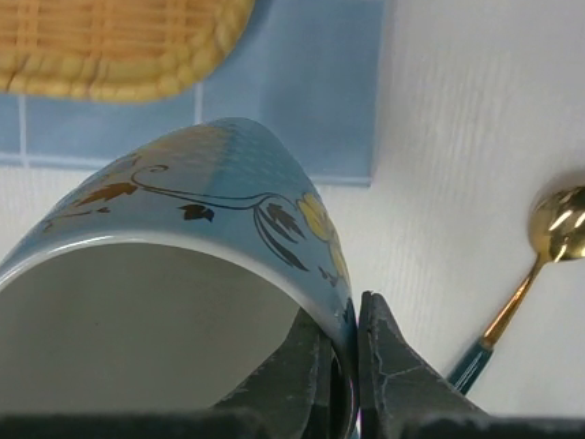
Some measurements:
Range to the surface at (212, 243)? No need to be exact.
0.11 m
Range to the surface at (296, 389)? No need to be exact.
0.09 m
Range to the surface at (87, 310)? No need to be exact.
0.16 m
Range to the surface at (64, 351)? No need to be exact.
0.15 m
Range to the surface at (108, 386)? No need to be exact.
0.16 m
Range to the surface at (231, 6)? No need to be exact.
0.24 m
